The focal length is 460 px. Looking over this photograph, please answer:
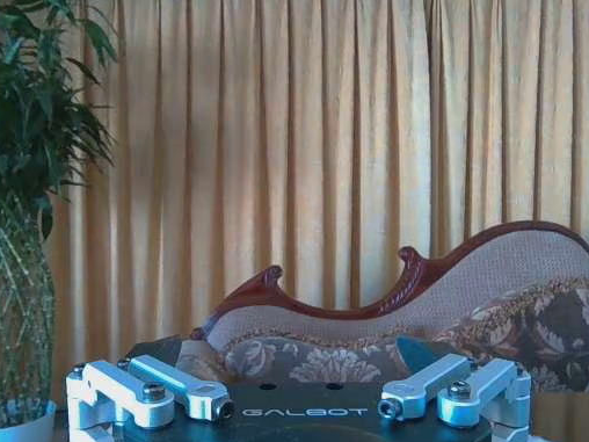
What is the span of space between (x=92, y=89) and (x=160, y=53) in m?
0.409

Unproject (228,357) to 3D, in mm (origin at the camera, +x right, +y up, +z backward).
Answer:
(-232, -484, -1586)

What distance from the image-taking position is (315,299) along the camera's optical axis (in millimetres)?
2411

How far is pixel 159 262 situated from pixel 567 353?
73.48 inches

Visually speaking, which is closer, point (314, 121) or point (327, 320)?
point (327, 320)

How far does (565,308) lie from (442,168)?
1.051 meters

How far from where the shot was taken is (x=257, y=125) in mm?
2427

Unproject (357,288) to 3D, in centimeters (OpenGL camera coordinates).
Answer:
(33.5, -36.2, -245.9)

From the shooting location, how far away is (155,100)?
239.7 cm

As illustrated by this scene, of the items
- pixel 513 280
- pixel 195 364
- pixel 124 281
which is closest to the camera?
pixel 195 364

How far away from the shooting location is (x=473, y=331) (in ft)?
5.406

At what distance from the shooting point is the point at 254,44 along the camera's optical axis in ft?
7.953

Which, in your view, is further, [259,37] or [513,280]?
[259,37]

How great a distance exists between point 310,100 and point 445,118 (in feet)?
2.389

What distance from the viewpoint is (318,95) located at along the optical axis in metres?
2.437

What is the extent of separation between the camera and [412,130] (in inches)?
96.04

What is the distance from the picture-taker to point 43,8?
2.106 meters

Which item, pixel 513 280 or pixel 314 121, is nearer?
pixel 513 280

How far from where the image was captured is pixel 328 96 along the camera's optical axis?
8.040ft

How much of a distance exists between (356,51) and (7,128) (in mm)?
1703

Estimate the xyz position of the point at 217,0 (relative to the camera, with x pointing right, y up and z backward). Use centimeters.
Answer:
(-40.7, 115.6, -241.3)

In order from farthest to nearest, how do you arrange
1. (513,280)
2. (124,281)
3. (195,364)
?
(124,281), (513,280), (195,364)

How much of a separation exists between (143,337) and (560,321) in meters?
1.894
